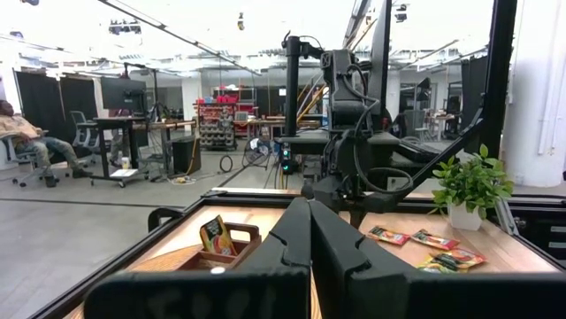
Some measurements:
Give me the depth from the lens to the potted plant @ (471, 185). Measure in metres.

The estimated depth of the potted plant @ (471, 185) from the camera is 0.577 metres.

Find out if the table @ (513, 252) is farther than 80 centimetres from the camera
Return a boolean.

False

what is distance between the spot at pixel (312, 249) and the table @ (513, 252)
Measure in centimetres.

The distance from the spot at pixel (312, 249) to the table @ (513, 252) is 60.8 centimetres.

